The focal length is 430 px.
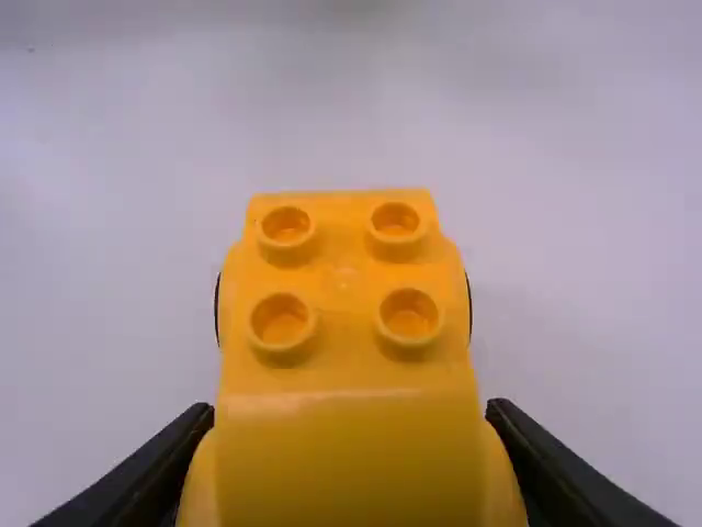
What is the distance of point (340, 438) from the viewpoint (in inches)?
2.26

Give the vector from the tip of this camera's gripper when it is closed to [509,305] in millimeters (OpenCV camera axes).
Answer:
(52, -22, 49)

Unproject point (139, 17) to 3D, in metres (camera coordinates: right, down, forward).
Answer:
(-0.145, -0.171, 0.289)

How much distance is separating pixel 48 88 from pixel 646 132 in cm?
31.1

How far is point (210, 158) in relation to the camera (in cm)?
19.4

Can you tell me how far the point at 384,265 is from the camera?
0.075 m

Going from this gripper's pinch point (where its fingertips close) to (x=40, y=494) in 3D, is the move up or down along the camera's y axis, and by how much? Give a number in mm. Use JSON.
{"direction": "down", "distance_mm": 24}

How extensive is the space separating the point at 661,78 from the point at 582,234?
14.1cm

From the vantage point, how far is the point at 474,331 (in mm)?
138

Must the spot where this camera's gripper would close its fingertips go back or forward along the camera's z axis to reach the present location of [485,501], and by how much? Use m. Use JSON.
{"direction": "back", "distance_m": 0.034}

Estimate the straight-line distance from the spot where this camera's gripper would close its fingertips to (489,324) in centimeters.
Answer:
6.5

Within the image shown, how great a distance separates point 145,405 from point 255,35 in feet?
0.774

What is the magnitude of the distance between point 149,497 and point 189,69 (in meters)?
0.242

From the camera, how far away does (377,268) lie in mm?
74

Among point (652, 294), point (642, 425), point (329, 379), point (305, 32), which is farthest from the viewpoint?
point (305, 32)

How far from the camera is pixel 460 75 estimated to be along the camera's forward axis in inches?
9.31

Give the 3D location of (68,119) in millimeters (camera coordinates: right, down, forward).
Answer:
(-144, -76, 216)

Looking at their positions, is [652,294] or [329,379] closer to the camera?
[329,379]

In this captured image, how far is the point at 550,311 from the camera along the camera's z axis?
0.143 m

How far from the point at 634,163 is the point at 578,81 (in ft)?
0.229

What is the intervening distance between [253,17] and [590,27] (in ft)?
0.720

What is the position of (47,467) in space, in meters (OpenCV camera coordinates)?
(-0.082, 0.053, 0.115)

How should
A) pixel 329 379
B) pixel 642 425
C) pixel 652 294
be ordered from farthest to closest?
pixel 652 294 > pixel 642 425 > pixel 329 379

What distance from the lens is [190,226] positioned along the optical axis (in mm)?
168

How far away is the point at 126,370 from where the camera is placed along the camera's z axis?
0.132 m

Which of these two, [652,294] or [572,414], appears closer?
[572,414]

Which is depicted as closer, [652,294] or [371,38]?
[652,294]
